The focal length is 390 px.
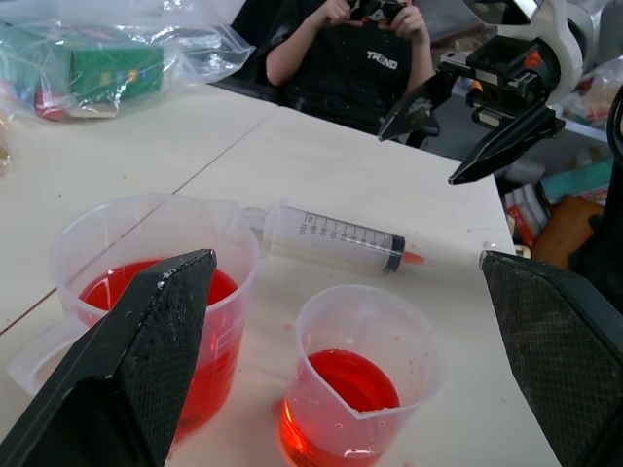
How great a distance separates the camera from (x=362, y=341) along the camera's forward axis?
0.784ft

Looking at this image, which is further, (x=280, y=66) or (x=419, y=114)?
(x=280, y=66)

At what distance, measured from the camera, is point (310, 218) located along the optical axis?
365 mm

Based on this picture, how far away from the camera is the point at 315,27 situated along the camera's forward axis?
1030 mm

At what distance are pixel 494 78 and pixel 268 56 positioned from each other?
1003mm

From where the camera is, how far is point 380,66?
108.8cm

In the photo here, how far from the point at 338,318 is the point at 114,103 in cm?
44.8

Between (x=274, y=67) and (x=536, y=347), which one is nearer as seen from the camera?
(x=536, y=347)

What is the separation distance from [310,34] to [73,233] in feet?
3.378

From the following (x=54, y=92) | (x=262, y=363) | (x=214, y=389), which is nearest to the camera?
(x=214, y=389)

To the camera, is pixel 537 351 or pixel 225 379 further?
pixel 225 379

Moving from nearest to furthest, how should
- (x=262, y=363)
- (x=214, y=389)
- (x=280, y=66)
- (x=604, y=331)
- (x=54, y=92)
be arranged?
(x=604, y=331) < (x=214, y=389) < (x=262, y=363) < (x=54, y=92) < (x=280, y=66)

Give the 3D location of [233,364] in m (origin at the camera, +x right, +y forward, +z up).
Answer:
(-0.045, 0.219, -0.074)

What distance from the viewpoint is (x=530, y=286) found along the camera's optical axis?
3.14 inches

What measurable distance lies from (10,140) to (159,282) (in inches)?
18.19

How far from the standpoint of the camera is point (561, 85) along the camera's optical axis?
0.246 m

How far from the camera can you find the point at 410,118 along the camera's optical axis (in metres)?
0.286

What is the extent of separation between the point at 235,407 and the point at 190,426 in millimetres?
29

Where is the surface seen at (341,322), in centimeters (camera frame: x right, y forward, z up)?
(1.8, 23.3, -5.3)

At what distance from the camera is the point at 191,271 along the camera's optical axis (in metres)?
0.085

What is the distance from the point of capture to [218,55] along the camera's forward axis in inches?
25.01

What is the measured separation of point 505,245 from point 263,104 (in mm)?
456

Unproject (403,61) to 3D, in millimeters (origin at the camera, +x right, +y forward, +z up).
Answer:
(261, 1085, 497)
